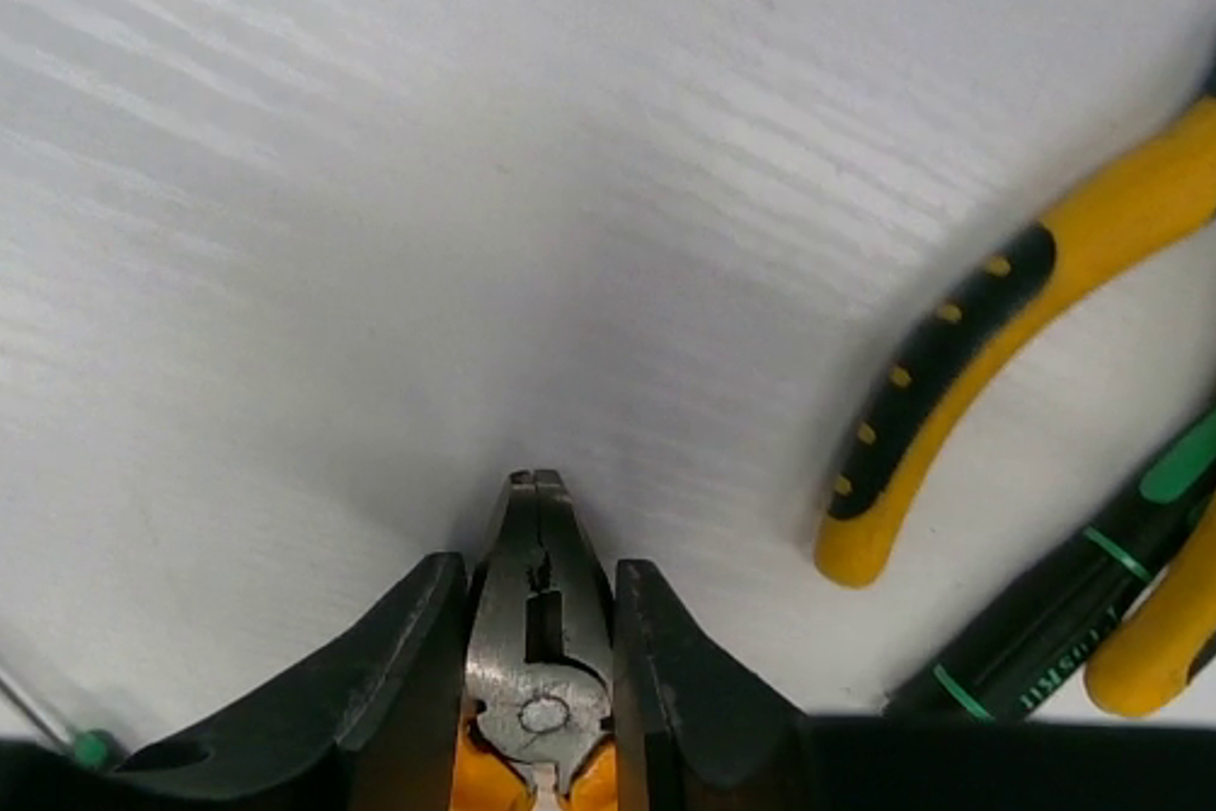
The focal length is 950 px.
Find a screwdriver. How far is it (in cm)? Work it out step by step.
Pixel: (1023, 647)
Edges: (1061, 542), (1125, 611)
Size in pixels = √((1125 - 1061)² + (611 - 542)²) = 94 px
True size ≈ 1.5 cm
Depth = focal length · true size / size in pixels = 950 · 1.5 / 94 = 15.2 cm
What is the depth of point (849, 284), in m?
0.138
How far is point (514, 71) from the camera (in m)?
0.119
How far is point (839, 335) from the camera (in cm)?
14.1
